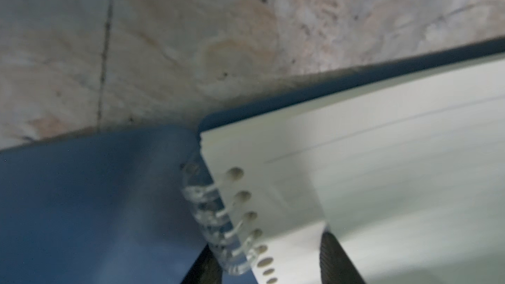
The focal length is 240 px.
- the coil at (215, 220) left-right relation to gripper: left
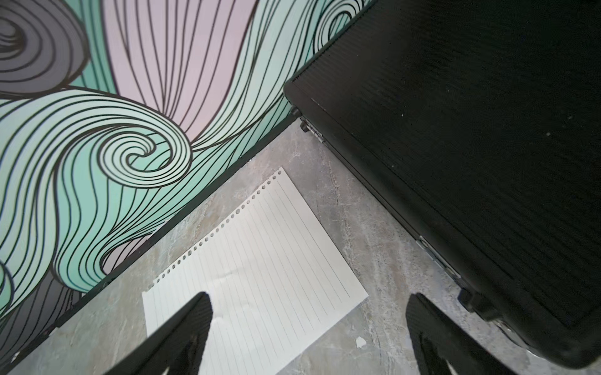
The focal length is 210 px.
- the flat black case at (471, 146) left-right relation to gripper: right
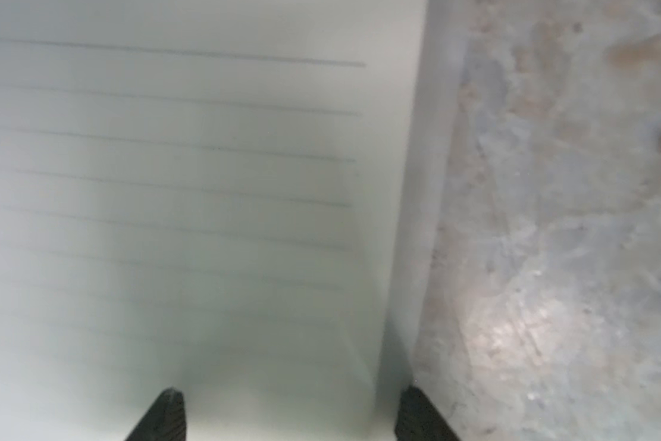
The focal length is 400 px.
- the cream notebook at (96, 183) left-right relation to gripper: left
